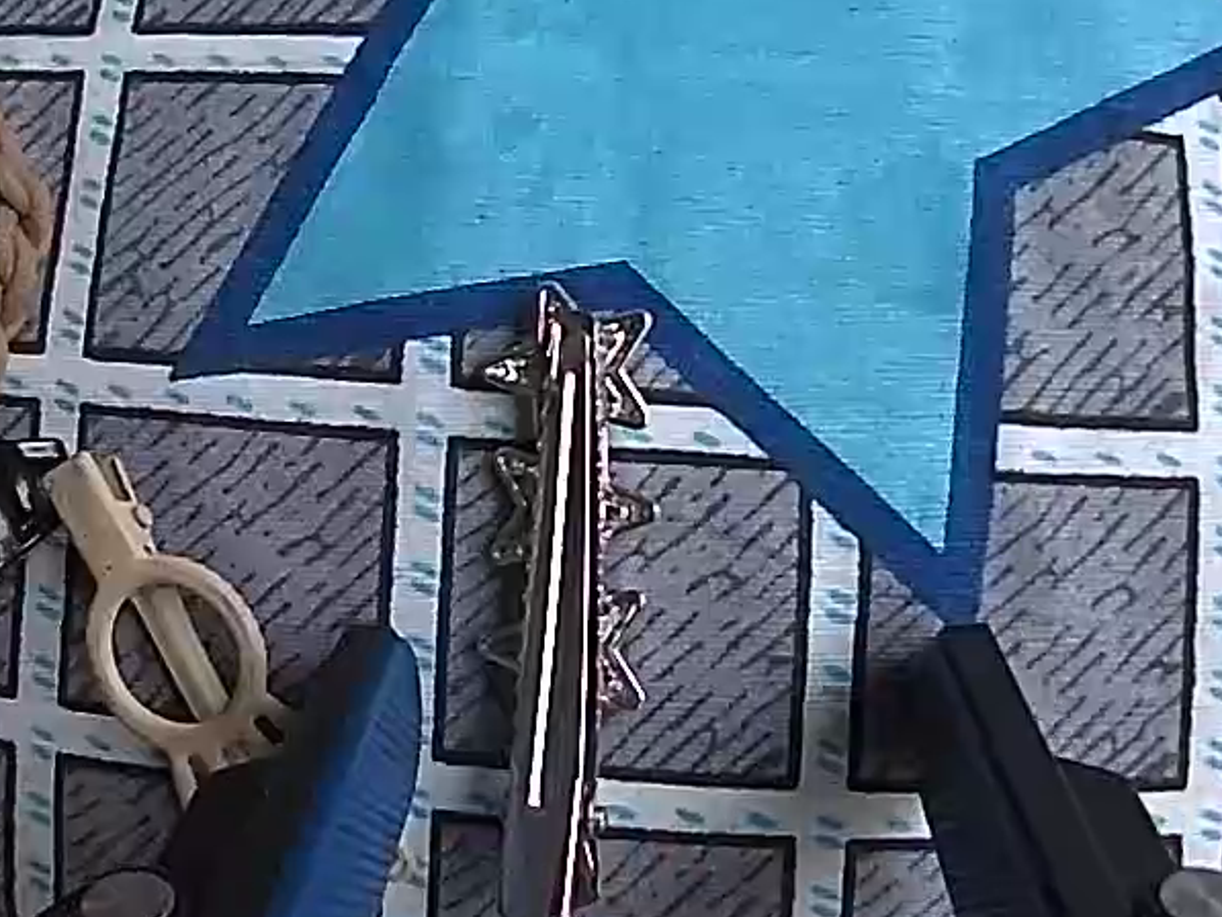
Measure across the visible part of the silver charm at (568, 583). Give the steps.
Actual size ≈ 6.4 cm
Edges: (562, 293), (576, 915)
Apparent size = sqrt((576 - 562)^2 + (915 - 293)^2) = 622 px
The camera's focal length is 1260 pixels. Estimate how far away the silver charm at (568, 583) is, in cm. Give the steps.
Depth = focal length * actual size / apparent size = 1260 * 6.4 / 622 = 13.0 cm
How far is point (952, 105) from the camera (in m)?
0.135
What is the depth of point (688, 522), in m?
0.127
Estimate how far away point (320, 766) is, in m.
0.089
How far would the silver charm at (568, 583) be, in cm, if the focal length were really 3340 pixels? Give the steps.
Depth = focal length * actual size / apparent size = 3340 * 6.4 / 622 = 34.4 cm
